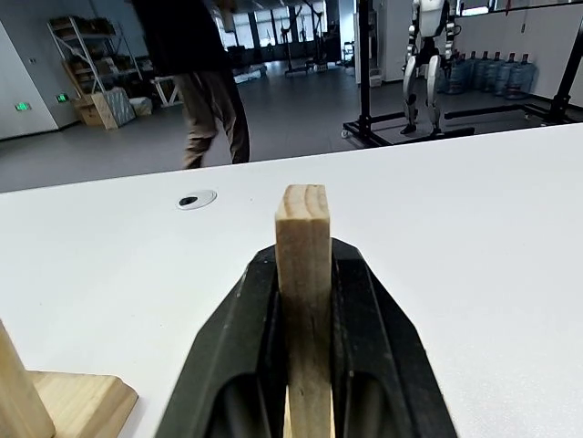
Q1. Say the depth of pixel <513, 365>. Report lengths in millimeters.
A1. ~165 millimeters

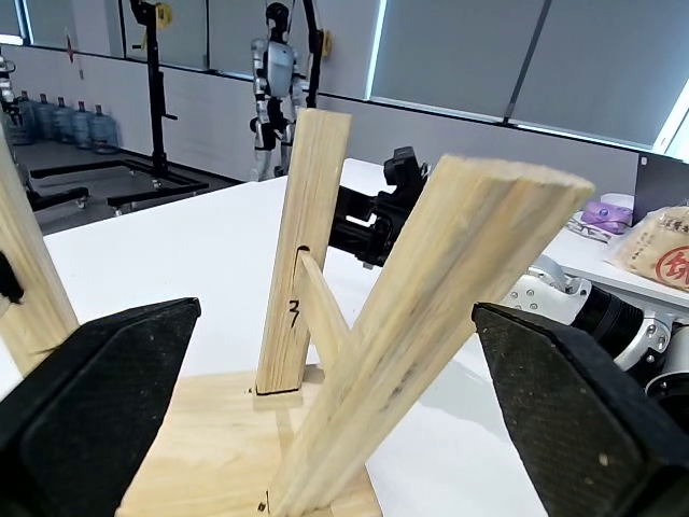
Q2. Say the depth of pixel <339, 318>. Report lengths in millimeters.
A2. ~184 millimeters

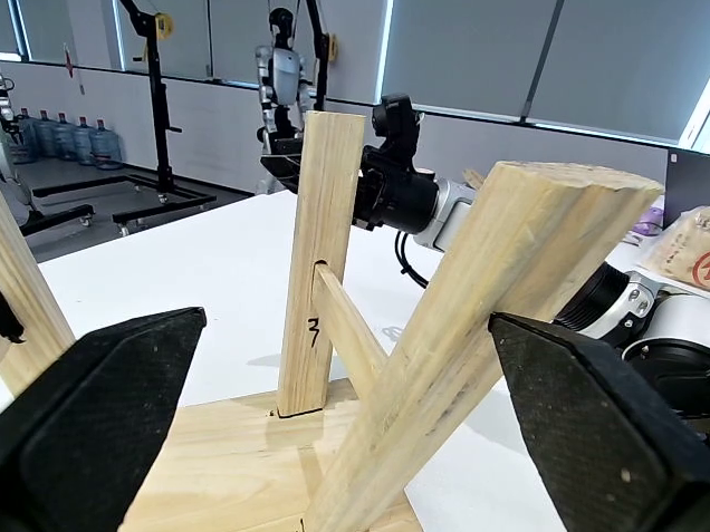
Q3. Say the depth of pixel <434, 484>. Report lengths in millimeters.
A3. ~244 millimeters

